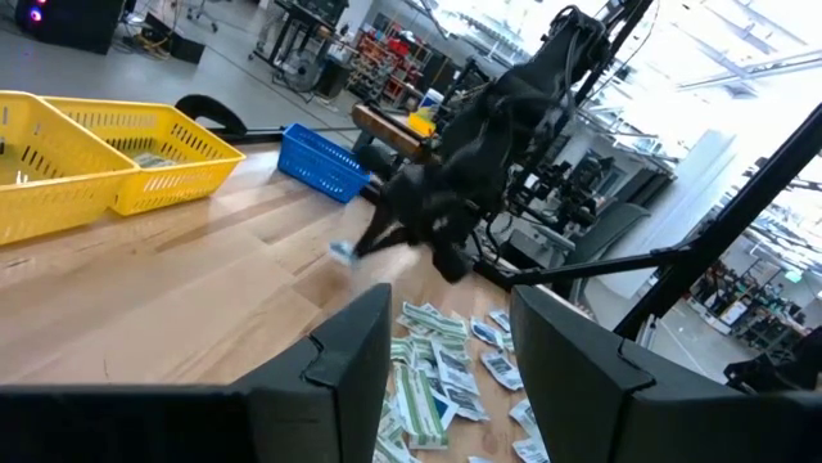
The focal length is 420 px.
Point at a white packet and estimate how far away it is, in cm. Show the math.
Pixel: (504, 371)
Opposite edges: (484, 352), (519, 387)
Span in the image = √((519 − 484)² + (387 − 352)²) = 49 px
Real span ≈ 5.6 cm
Distance = focal length × real span ÷ span in the image = 420 × 5.6 ÷ 49 = 48.0 cm
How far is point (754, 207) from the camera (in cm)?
62.2
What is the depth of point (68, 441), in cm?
3.5
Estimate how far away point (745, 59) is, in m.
3.629
